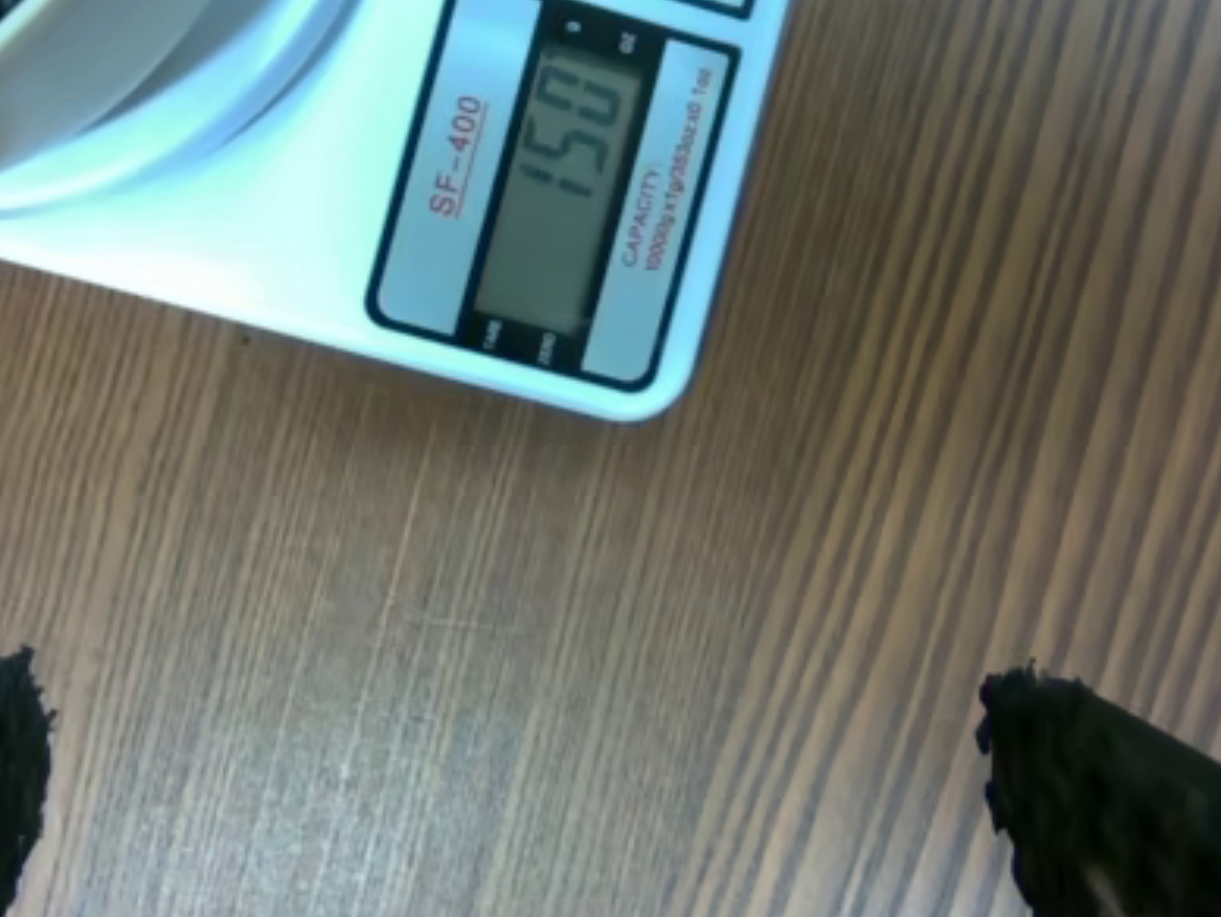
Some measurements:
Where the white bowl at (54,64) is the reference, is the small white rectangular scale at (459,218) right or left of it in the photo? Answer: right
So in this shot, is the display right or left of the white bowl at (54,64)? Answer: right
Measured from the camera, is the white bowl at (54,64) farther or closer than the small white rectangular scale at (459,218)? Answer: closer
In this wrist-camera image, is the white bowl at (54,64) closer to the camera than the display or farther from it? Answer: closer
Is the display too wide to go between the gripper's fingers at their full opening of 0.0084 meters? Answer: yes
